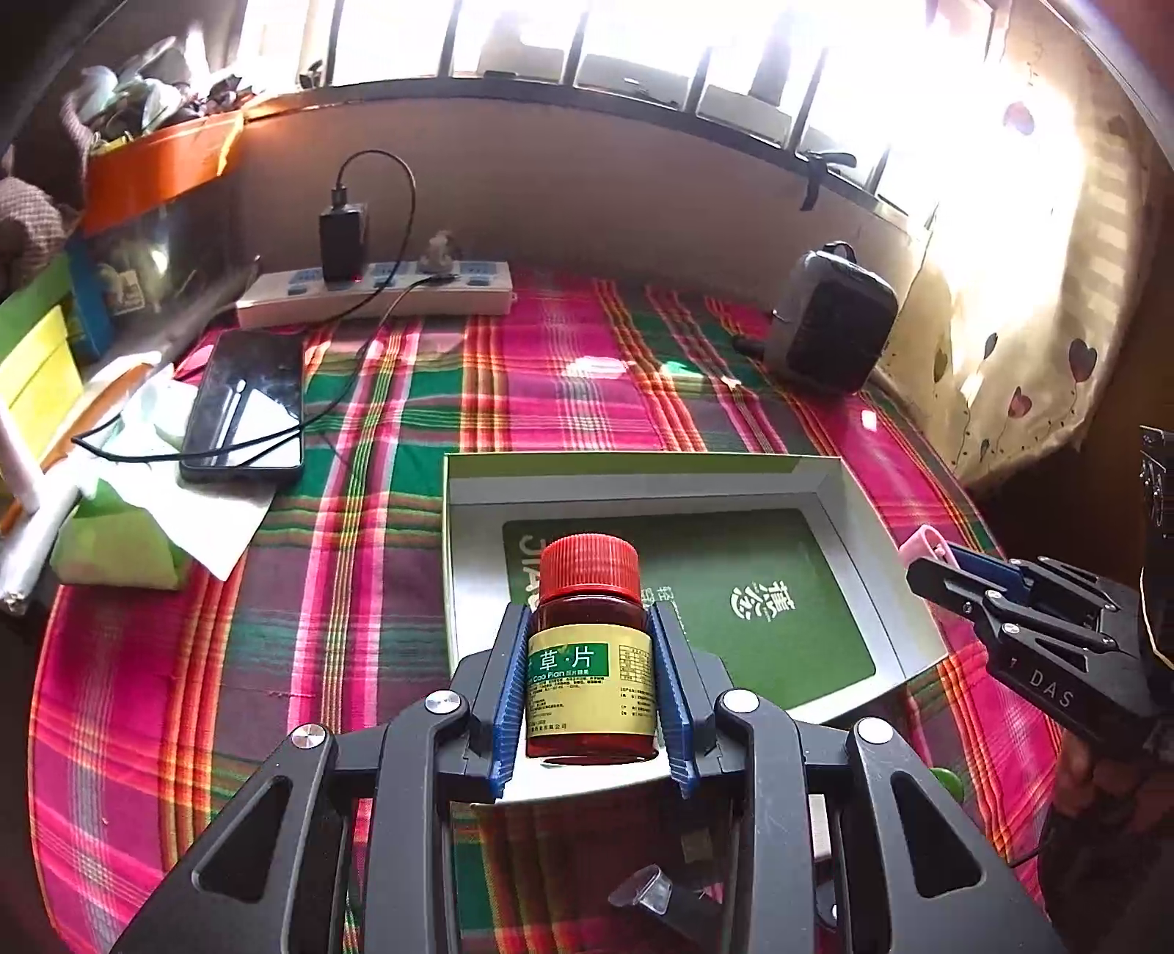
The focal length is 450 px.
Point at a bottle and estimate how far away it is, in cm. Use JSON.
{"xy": [588, 667], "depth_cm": 8.9}
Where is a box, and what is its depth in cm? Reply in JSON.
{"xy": [780, 571], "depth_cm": 23.5}
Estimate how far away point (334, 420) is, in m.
0.244
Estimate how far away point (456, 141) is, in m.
0.361
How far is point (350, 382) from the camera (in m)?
0.263
